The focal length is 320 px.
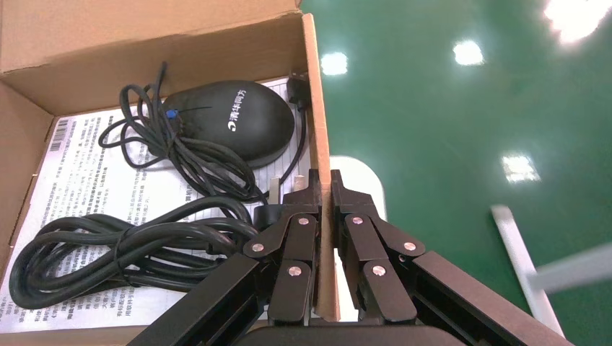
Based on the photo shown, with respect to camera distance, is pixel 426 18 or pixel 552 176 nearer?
pixel 552 176

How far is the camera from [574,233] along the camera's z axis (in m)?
0.930

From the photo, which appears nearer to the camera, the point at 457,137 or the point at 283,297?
the point at 283,297

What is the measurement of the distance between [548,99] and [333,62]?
0.805 metres

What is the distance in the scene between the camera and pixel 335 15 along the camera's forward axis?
4.467 ft

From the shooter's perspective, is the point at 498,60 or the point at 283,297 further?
the point at 498,60

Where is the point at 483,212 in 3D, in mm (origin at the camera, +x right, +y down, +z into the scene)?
(546, 111, 972)

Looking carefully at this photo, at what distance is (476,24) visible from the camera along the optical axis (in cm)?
130.1

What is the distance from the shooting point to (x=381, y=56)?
125.4cm

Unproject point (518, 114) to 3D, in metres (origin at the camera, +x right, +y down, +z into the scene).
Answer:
(0.753, -0.223, 1.117)

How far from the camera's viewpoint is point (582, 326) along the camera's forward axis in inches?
32.27

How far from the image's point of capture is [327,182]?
0.145 metres

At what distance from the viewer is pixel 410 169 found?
104.8 centimetres

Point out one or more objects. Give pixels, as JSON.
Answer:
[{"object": "accessories", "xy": [206, 152]}, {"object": "paper sheet", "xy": [79, 173]}, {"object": "black adapter", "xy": [228, 122]}]

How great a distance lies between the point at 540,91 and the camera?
1154 millimetres

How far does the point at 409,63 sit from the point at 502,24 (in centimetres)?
45.9

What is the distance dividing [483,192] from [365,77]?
1.946 feet

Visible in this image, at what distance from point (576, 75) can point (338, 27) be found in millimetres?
933
